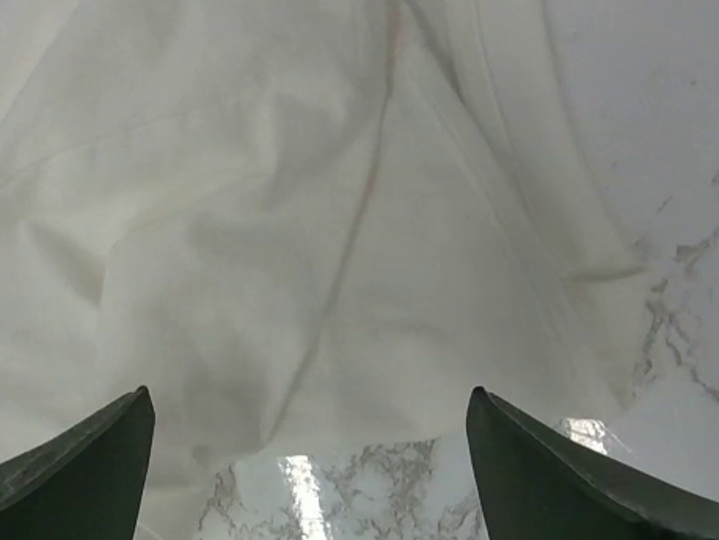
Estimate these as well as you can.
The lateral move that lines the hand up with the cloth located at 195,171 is 42 mm left.
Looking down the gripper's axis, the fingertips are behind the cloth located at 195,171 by 111 mm.
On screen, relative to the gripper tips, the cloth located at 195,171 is higher.
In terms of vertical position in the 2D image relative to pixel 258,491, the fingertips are further up.
